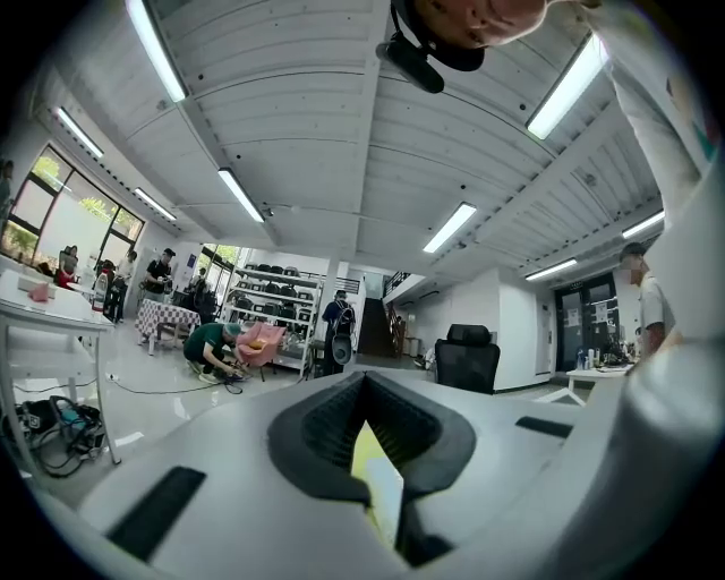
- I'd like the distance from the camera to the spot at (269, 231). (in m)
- It's 3.295 m away.
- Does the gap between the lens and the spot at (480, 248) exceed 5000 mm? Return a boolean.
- false
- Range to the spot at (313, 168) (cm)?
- Its depth is about 186.7 cm.
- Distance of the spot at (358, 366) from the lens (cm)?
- Close to 353.4 cm.
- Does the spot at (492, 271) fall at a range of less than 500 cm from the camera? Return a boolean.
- true
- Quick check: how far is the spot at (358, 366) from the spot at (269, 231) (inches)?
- It's about 137.3 in.
